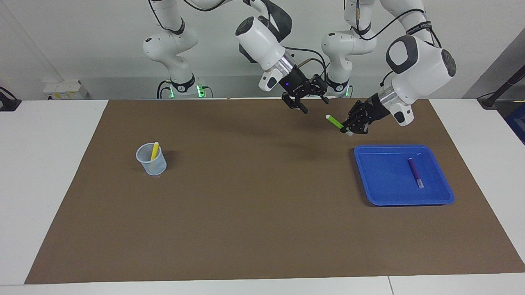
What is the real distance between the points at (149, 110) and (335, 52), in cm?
90.2
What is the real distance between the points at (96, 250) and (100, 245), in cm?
1.7
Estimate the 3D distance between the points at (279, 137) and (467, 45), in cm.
166.8
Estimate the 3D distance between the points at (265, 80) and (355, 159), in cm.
53.0
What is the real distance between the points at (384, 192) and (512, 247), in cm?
43.4
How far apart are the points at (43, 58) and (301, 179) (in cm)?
190.8
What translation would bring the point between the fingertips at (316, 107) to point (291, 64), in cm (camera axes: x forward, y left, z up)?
-11.5, 9.8, 10.6
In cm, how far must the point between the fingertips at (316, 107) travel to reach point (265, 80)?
21.2
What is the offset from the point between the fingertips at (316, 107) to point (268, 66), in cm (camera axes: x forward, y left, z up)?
-12.7, 16.5, 9.8
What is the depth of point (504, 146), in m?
1.111
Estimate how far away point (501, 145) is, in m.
1.113
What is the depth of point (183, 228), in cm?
87.1
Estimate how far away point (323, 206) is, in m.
0.926
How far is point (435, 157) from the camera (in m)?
1.037
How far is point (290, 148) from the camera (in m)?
1.074
